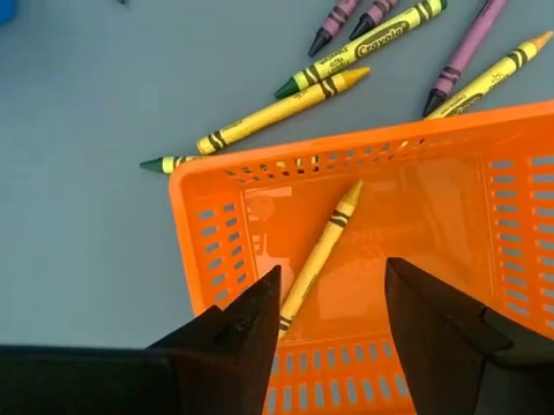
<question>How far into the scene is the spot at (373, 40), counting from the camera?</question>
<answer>17.6 cm</answer>
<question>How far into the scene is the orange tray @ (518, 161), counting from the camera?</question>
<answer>15.6 cm</answer>
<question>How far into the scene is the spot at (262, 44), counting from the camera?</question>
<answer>18.7 cm</answer>
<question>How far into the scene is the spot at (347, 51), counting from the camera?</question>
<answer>17.7 cm</answer>
